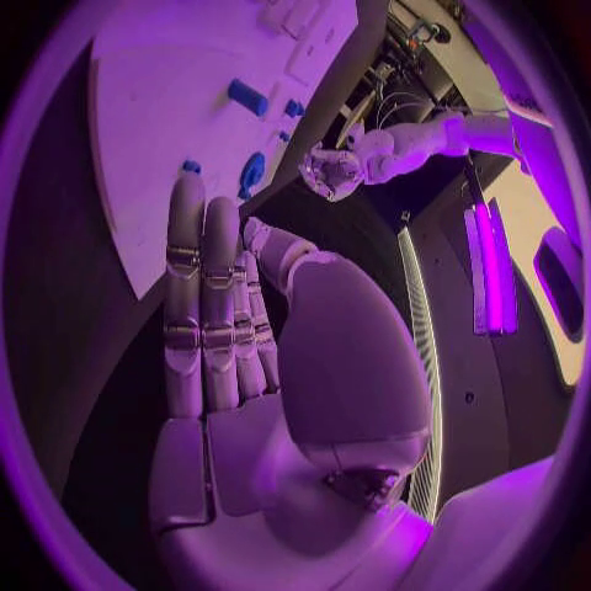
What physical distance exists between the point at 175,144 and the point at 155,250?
109 mm

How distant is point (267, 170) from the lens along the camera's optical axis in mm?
369

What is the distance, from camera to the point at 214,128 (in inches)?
5.29

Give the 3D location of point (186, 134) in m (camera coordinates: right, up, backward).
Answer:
(-0.097, 0.118, -0.109)

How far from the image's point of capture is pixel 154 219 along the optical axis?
137mm

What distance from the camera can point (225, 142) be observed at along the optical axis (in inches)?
6.58

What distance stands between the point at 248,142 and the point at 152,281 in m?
0.219

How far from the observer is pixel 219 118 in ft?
0.431

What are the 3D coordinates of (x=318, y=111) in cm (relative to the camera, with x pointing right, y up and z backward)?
(7.6, 41.9, -36.3)

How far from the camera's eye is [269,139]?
26.3 cm

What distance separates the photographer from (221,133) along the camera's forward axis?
0.148m

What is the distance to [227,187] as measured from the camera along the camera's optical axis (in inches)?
9.71

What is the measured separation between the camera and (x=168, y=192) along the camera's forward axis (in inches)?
5.29

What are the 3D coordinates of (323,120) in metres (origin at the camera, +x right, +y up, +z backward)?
(0.111, 0.494, -0.461)

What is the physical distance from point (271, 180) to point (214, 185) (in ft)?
0.933
